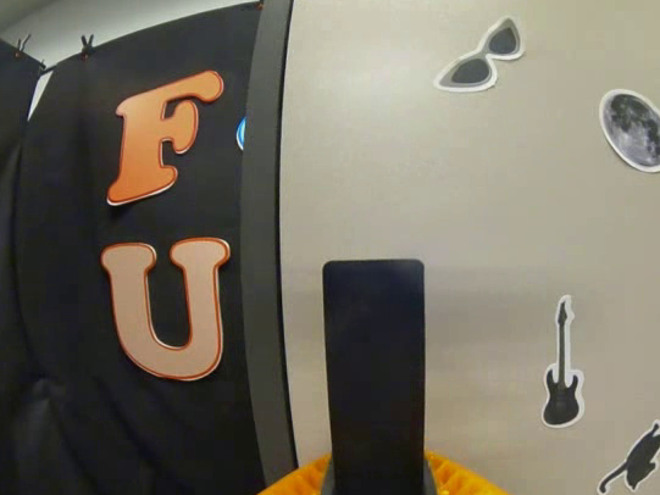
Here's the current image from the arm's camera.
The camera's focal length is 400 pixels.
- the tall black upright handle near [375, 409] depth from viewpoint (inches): 4.6
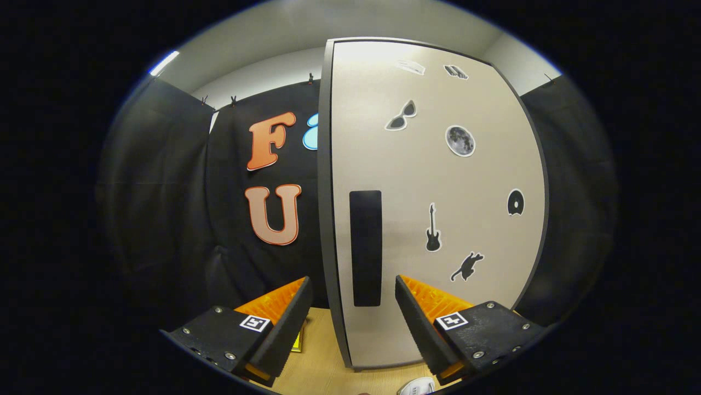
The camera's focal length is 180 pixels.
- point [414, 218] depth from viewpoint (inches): 7.7
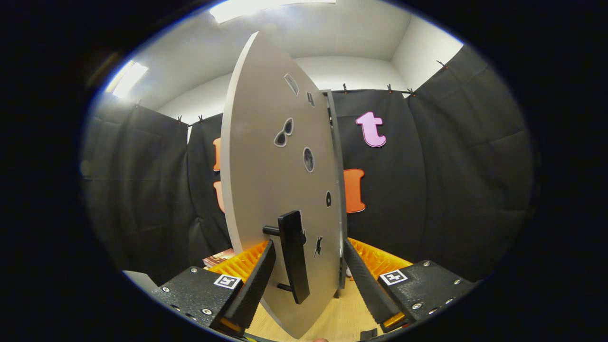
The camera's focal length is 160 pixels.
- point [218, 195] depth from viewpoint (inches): 41.6
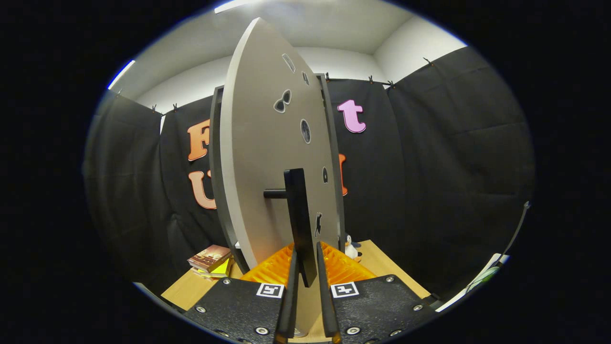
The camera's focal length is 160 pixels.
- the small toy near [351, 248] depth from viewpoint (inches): 26.3
